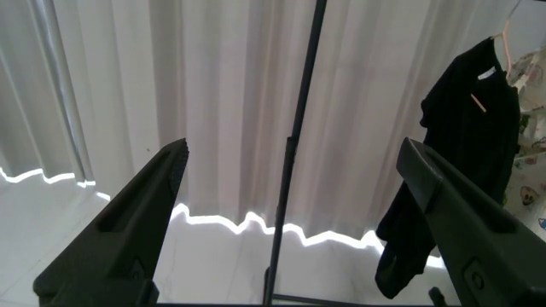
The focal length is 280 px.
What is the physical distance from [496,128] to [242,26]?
2.755 ft

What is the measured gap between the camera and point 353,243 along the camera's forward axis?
1.359 meters

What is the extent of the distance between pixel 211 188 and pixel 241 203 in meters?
0.176

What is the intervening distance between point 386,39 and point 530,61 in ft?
1.552

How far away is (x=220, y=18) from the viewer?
1.024 meters

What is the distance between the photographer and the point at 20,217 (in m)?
1.254

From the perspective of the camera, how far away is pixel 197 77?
1136 millimetres

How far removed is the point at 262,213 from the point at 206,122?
0.565 metres

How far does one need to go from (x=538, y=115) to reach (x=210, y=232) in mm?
1215

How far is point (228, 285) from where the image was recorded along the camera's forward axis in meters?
1.094

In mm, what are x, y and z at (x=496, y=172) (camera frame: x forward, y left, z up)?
(628, -516, -38)

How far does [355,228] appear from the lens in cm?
142.8

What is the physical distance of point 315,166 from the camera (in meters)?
1.298

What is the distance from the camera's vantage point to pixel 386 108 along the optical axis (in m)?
1.120

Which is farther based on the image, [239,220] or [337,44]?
[239,220]

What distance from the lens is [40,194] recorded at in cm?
139.0

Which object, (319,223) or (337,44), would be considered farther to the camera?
(319,223)

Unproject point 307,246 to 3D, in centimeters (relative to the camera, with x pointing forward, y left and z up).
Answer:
(132.0, -17.3, -43.0)

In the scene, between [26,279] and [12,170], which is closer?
[26,279]

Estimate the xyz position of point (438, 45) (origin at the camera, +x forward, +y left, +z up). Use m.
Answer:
(0.994, -0.604, 0.399)

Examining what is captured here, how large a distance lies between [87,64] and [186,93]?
0.442 m
